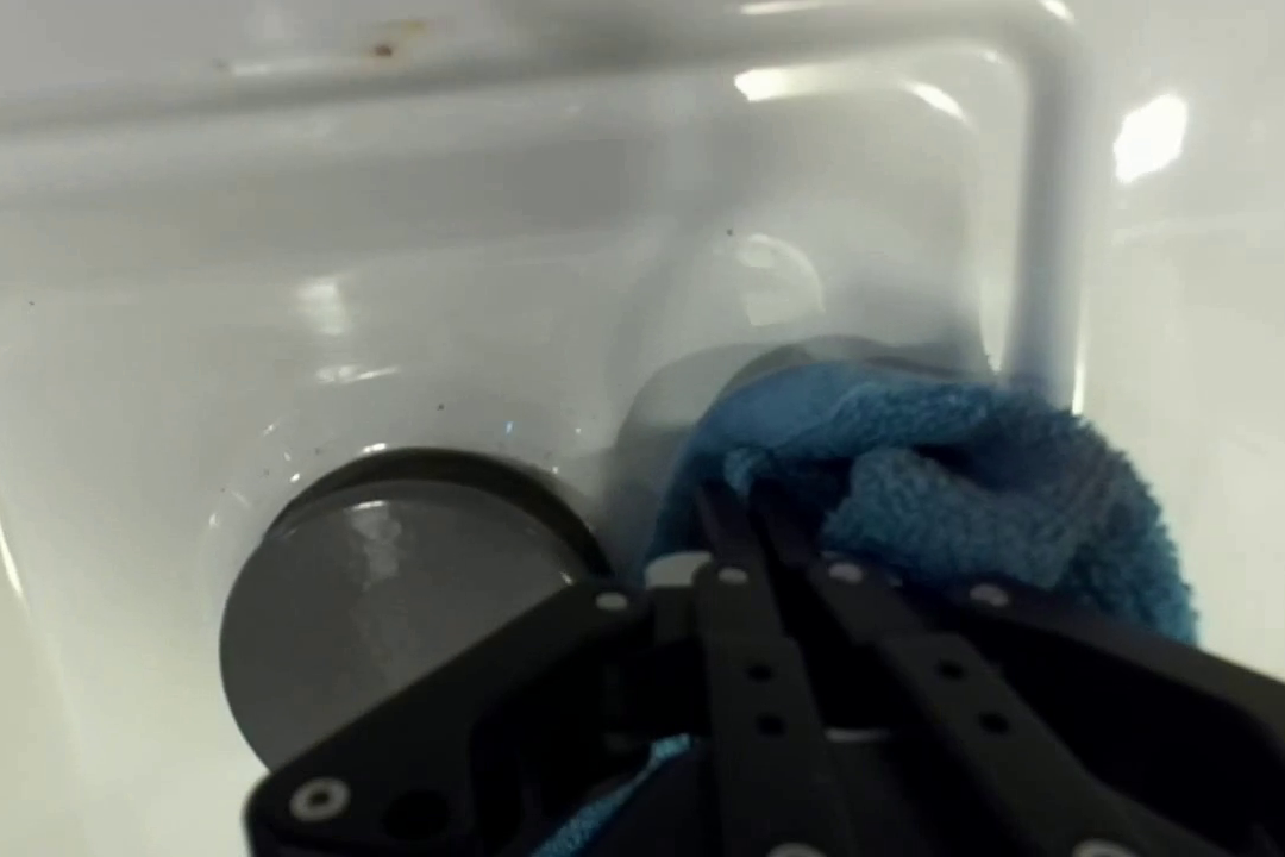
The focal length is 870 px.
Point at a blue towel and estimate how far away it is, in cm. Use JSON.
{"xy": [963, 483], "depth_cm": 14.2}
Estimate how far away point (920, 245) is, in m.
0.16
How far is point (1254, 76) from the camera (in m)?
0.14
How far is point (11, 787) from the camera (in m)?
0.20
